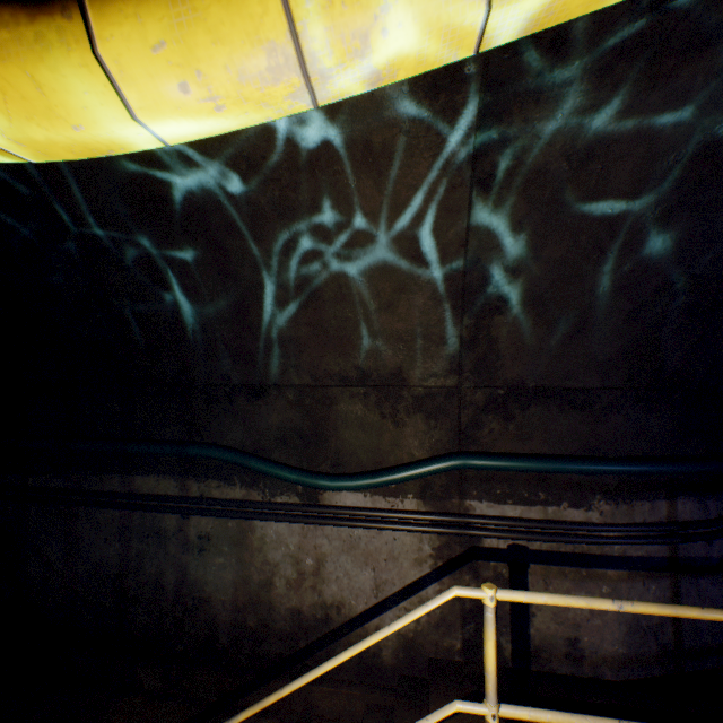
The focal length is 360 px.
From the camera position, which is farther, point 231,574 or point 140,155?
point 231,574

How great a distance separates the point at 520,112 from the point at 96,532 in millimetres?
4962

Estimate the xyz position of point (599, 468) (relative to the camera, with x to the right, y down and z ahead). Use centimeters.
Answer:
(185, 83, 281)

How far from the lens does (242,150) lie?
2295 millimetres

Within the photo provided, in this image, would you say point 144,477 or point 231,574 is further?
point 144,477

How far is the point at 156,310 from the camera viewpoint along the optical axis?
3.30 meters

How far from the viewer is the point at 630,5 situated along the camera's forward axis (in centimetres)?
156

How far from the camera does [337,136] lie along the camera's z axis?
2.17 metres

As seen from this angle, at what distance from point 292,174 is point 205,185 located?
0.64 metres

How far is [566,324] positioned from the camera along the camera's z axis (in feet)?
9.23

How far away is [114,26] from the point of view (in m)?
0.89

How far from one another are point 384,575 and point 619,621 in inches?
72.9

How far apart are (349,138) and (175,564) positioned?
3914mm

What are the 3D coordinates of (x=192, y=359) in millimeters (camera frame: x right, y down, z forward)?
(-1603, -16, 3432)

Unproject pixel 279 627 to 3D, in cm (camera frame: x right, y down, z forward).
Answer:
(-73, 238, 324)

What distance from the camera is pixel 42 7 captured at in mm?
896

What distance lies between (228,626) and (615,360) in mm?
4057

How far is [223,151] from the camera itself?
2.31 m

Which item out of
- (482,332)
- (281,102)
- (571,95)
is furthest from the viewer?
(482,332)

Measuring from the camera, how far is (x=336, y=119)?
2090mm

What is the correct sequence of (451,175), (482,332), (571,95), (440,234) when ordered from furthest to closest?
(482,332) > (440,234) > (451,175) > (571,95)

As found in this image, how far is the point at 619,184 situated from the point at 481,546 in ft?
9.25

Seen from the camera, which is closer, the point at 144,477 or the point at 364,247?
the point at 364,247
